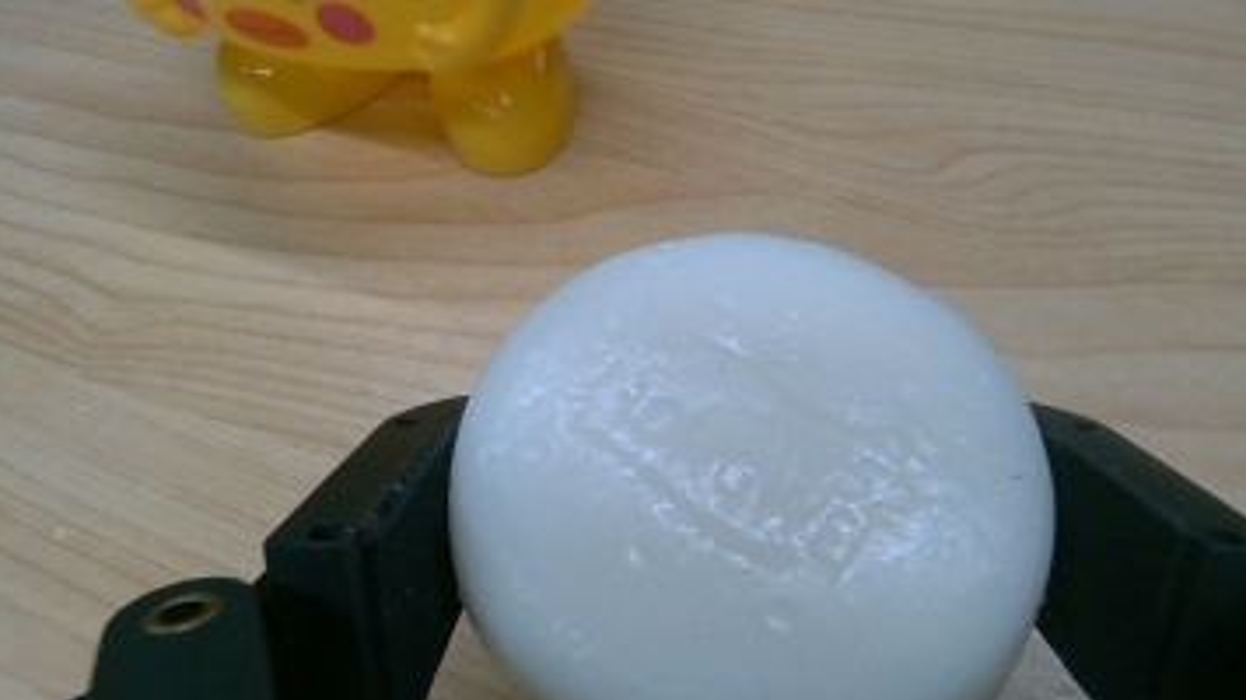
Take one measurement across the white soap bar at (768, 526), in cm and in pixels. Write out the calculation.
Actual size: about 6.0 cm
Opposite edges: (453, 526), (1051, 526)
Size in pixels = 1051 - 453 = 598 px
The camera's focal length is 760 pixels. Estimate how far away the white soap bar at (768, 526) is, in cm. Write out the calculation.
Depth = focal length * actual size / size in pixels = 760 * 6.0 / 598 = 7.6 cm
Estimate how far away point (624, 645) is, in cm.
6.8
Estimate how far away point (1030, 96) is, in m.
0.177
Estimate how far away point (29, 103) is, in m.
0.196
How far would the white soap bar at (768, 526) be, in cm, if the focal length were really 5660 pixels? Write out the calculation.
Depth = focal length * actual size / size in pixels = 5660 * 6.0 / 598 = 56.8 cm
